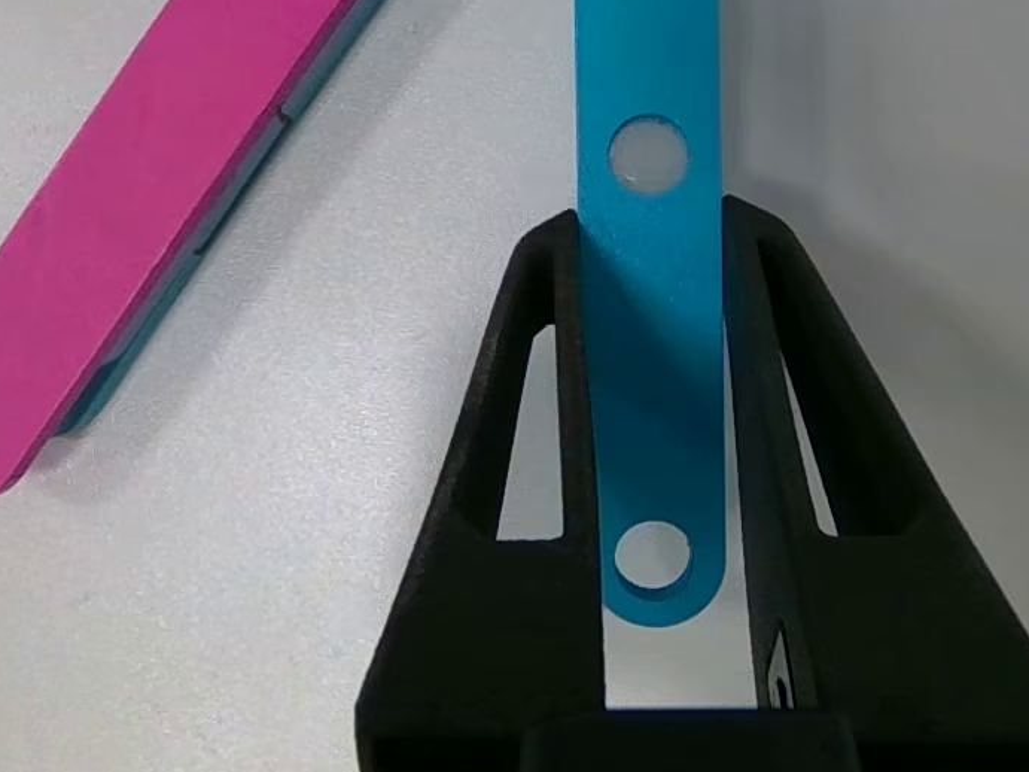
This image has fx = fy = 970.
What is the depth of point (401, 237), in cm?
14.0
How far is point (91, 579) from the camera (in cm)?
14.2
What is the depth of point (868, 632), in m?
0.075
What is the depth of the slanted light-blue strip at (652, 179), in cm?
12.0
